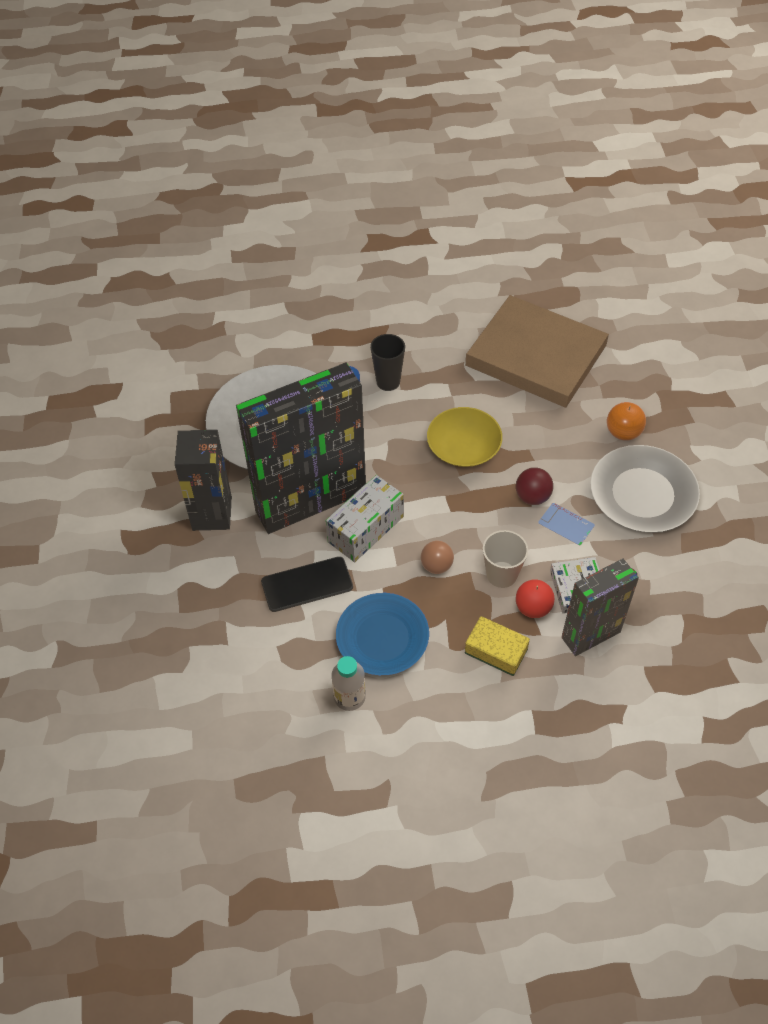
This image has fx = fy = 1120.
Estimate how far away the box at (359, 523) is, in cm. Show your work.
Real size ≈ 14.7 cm
Edge pixels: (334, 547), (396, 489)
Size in the image = √((396 − 334)² + (547 − 489)²) = 85 px
Distance from the camera = focal length × real size ÷ size in the image = 1120 × 14.7 ÷ 85 = 193.7 cm
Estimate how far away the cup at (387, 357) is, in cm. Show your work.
Real size ≈ 10.6 cm
Edge pixels: (387, 334), (387, 390)
Size in the image = 390 − 334 = 56 px
Distance from the camera = focal length × real size ÷ size in the image = 1120 × 10.6 ÷ 56 = 212.0 cm
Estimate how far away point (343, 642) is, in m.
1.832
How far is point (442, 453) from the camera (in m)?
2.060
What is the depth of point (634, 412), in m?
2.039
